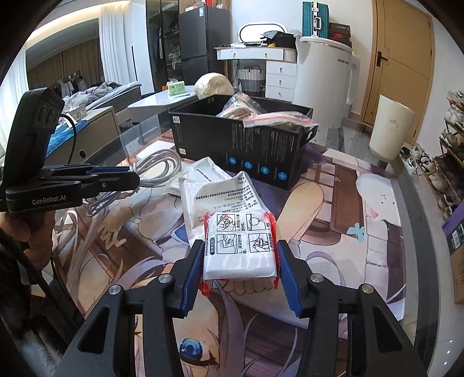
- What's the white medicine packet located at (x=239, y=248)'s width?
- 43 millimeters
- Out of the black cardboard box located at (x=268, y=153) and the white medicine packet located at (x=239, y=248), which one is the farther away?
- the black cardboard box
